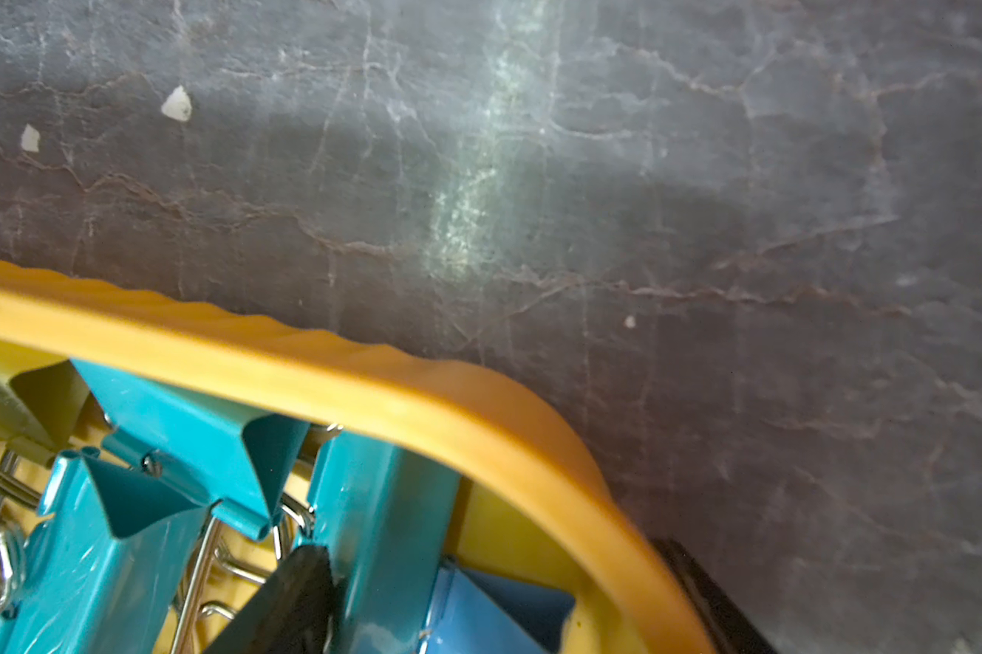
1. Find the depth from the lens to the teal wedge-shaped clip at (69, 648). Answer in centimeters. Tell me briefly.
Approximately 10.3 cm.
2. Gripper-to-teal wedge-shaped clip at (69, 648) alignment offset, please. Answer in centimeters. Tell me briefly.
Roughly 8.6 cm left and 2.0 cm down.
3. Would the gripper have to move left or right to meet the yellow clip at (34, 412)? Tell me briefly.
The yellow clip at (34, 412)? left.
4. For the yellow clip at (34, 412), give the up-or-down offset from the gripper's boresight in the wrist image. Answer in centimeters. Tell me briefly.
Looks like 0.8 cm up.
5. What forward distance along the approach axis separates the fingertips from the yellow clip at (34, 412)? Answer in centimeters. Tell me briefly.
3.4 cm along the approach axis.
